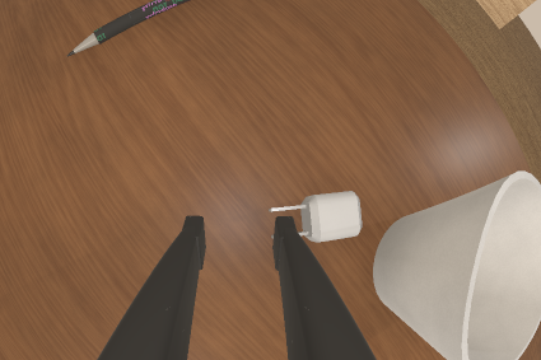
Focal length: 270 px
1. How far should the end effector advance along its axis to be level with the pen at (157, 9)? Report lengths in cm. Don't use digits.
Eight centimetres
2. How far should the end effector advance along its axis to be level with the spot at pixel (278, 158)? Report lengths in cm. Don't use digits.
Four centimetres
3. How far apart are the fingertips and the cup at (446, 266)? Report lengths in cm. Don't use digits.
Nine centimetres
4. You're trying to reach the spot at pixel (264, 188). Move left or right?
Right
5. The pen at (157, 9) left of the gripper?
Yes
6. how to center the jaws on the spot at pixel (278, 158)? left or right, up or down, how much
Report lengths in cm. Don't use digits.
Two centimetres right and two centimetres up
7. Align with the charger at (329, 216): left or right?
Right
8. Does the ray from the fingers go within 3 centimetres of the spot at pixel (107, 233)?
No
